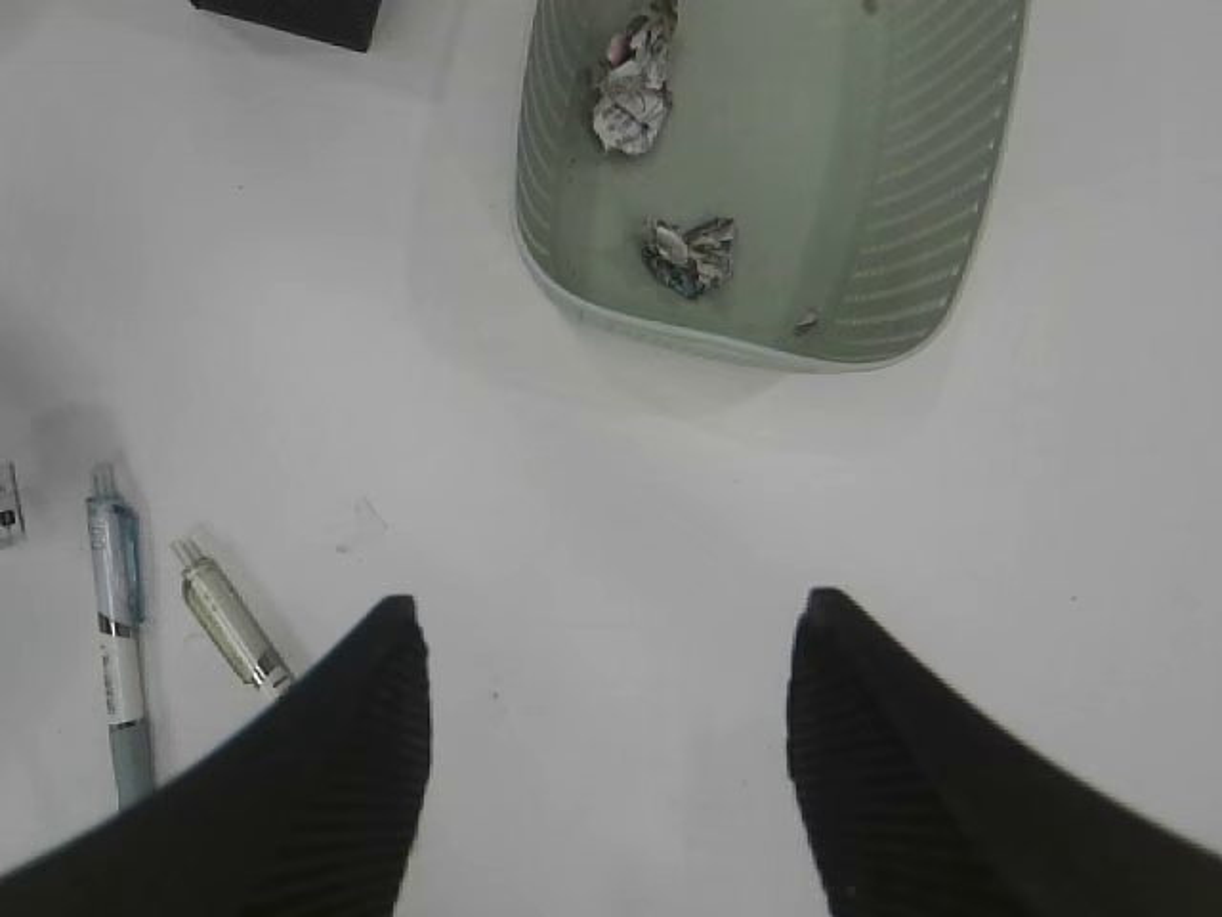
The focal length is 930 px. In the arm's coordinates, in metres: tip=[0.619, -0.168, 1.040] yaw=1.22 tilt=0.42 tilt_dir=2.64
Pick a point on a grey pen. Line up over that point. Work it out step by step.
Grey pen: at (111, 520)
Going straight down, the gripper lands at: (550, 475)
Error right in the image ≈ -0.164 m
Error up in the image ≈ -0.015 m
Image right, in the arm's axes = (cos(yaw), sin(yaw)) = (cos(1.22), sin(1.22)) = (0.344, 0.939)
Image up, in the arm's axes = (-sin(yaw), cos(yaw)) = (-0.939, 0.344)
Move = error right · image right + error up · image up = -0.164 · (0.344, 0.939) + (-0.015) · (-0.939, 0.344) = (-0.042, -0.159) m
Goal = tip + move = (0.619, -0.168) + (-0.042, -0.159) = (0.577, -0.327) m
Distance to move = √((-0.042)² + (-0.159)²) = 0.164 m
Lined up before the move (within 0.02 m)? 0.164 ≥ 0.02, so no
